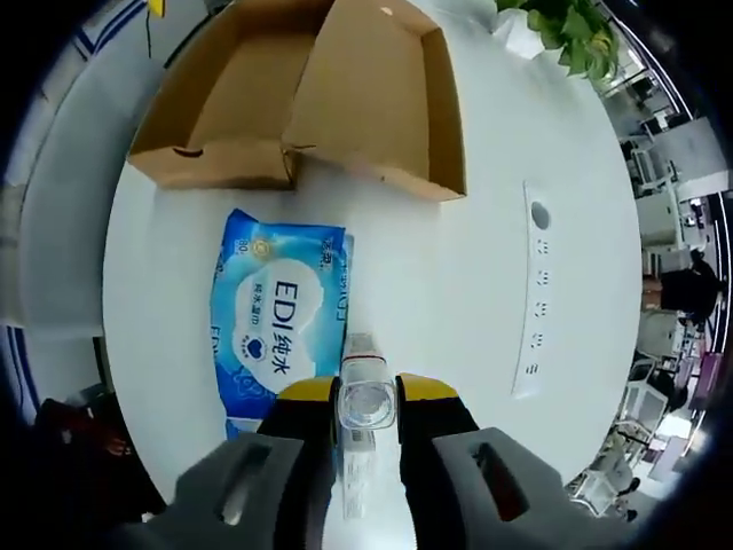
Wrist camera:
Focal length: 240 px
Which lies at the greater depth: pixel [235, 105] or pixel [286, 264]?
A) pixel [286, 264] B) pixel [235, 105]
B
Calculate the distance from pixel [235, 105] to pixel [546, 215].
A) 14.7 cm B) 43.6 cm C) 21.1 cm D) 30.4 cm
B
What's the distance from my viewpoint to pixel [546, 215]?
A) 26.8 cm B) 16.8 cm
A
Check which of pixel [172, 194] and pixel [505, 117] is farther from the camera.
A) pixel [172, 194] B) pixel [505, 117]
B
